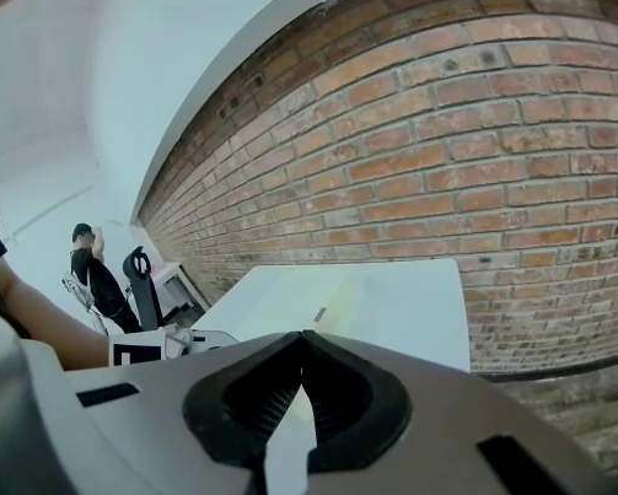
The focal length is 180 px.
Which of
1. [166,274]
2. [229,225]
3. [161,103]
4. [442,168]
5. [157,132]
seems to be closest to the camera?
[442,168]

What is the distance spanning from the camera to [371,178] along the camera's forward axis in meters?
0.445

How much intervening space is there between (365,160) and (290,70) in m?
0.311

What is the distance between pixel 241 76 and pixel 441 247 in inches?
30.27

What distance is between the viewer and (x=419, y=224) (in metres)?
0.445

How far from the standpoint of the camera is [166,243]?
1.647 metres

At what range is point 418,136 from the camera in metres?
0.341

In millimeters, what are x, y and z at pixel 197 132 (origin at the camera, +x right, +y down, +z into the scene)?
(-469, -488, 630)

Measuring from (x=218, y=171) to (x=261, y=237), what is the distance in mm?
341

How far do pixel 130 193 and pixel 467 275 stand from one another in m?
2.026

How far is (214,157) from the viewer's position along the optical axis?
2.179ft

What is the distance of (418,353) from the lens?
28.6 cm

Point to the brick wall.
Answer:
(498, 150)

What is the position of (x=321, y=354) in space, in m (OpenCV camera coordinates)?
(0.006, 0.051, 0.082)

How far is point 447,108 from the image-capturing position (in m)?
0.279

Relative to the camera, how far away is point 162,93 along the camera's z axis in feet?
1.355

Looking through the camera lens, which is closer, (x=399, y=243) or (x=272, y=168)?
(x=399, y=243)
